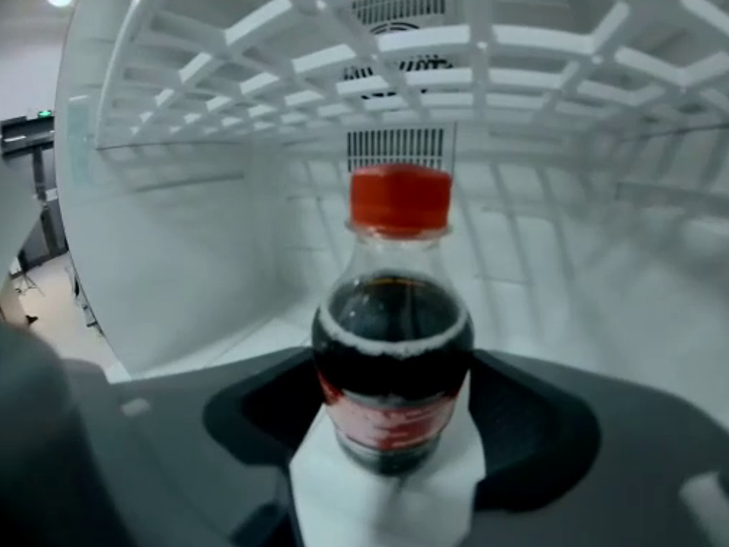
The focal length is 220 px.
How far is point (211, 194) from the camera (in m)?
0.182
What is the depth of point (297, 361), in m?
0.068
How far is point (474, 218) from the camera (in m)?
0.166
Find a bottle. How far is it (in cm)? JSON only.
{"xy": [392, 343], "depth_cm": 5.7}
